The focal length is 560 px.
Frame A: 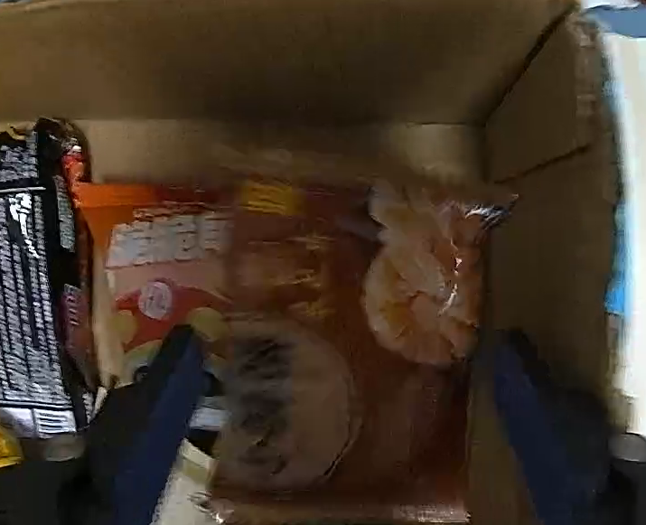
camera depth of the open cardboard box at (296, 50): 14.1 centimeters.
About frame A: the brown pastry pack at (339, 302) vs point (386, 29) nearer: Point (386, 29).
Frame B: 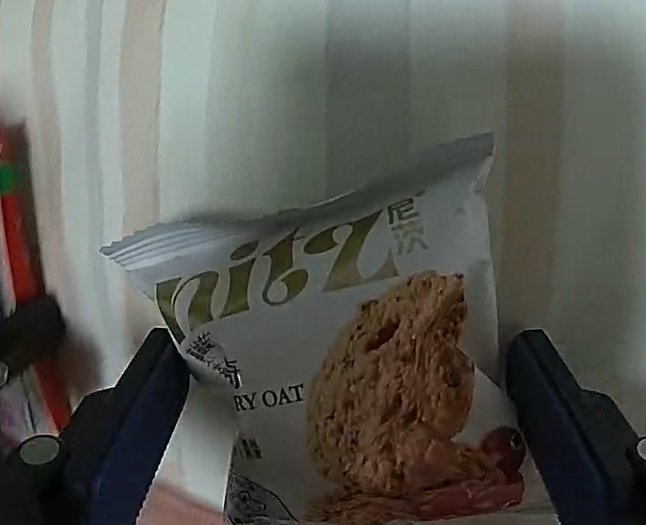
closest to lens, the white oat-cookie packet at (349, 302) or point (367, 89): The white oat-cookie packet at (349, 302).
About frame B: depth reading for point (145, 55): 16.2 centimeters.
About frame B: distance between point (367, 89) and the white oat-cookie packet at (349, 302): 5.7 centimeters.
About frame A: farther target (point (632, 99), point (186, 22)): Point (632, 99).
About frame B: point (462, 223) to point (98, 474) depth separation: 3.0 centimeters.
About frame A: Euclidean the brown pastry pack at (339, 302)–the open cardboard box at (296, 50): 9.0 centimeters.
